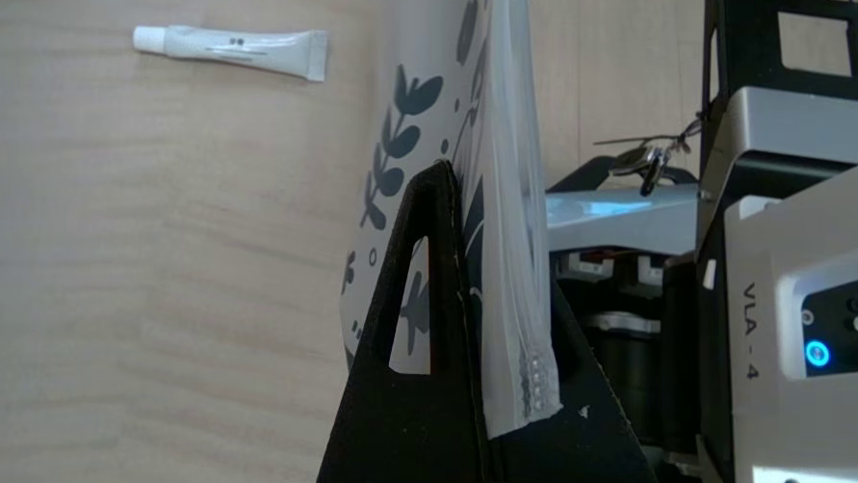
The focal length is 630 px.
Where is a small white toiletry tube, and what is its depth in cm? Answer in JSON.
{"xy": [232, 46], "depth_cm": 24.8}
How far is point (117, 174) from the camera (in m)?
0.234
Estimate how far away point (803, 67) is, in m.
0.485
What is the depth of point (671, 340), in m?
0.518
